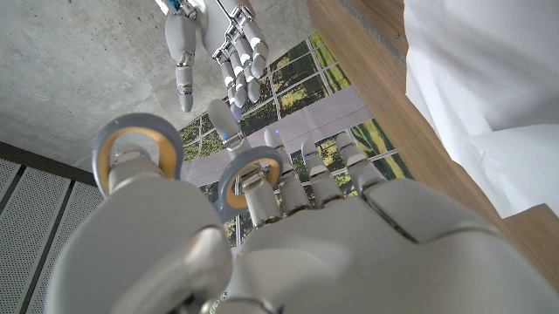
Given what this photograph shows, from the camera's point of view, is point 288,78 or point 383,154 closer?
point 383,154

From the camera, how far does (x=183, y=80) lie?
10.75 inches

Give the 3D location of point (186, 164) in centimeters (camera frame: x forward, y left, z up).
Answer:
(83.7, 38.3, -1.1)

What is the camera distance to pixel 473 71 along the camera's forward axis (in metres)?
0.188

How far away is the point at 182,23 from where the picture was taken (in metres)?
0.264

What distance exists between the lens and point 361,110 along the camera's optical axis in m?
0.607

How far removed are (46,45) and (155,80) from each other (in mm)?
335

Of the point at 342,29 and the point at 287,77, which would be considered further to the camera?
the point at 287,77

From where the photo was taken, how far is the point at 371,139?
555 mm

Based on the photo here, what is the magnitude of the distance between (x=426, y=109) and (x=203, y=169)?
712 millimetres

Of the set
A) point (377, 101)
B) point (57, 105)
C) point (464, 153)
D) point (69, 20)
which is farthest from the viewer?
point (57, 105)

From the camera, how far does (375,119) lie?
569mm

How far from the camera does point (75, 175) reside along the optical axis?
1.162 m

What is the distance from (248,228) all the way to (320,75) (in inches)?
22.40

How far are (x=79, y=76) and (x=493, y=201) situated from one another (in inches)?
50.18

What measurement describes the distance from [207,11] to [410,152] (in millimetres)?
462

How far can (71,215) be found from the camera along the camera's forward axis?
108.2 centimetres

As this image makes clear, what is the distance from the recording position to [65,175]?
112.3cm

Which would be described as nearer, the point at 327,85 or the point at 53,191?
the point at 327,85

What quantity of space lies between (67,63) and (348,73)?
3.476 ft

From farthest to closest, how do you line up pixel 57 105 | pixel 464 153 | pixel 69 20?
1. pixel 57 105
2. pixel 69 20
3. pixel 464 153

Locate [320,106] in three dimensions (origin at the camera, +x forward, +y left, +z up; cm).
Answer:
(68.0, -15.7, 17.7)

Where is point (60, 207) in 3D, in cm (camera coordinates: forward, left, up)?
(105.7, 116.6, -22.7)
